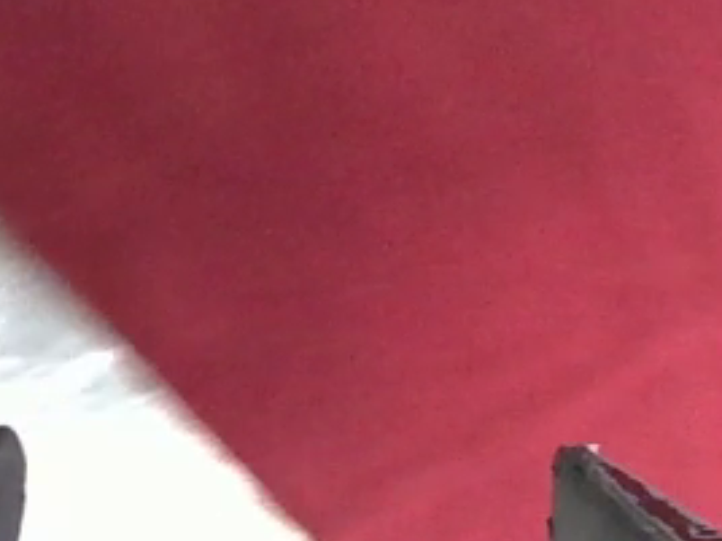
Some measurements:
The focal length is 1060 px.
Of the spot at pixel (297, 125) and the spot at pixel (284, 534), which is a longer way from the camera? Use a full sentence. Depth comparison of the spot at pixel (297, 125) and the spot at pixel (284, 534): the farther is the spot at pixel (284, 534).
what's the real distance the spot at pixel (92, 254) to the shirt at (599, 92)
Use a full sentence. In the real scene, the spot at pixel (92, 254) and the shirt at (599, 92) are separated by 0.101 m, point to point.
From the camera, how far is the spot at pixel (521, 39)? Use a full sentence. In this image, the depth of the spot at pixel (521, 39) is roughly 0.194 m.
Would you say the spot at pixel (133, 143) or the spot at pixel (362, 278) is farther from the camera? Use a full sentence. Between the spot at pixel (133, 143) and the spot at pixel (362, 278), the one lying at greater depth is the spot at pixel (362, 278).
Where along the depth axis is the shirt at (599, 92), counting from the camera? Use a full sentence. The depth of the shirt at (599, 92) is 0.207 m.
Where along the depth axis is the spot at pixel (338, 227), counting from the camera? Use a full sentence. The spot at pixel (338, 227) is at a depth of 0.204 m.
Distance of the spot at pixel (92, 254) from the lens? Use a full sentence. The image puts the spot at pixel (92, 254) at a depth of 0.188 m.
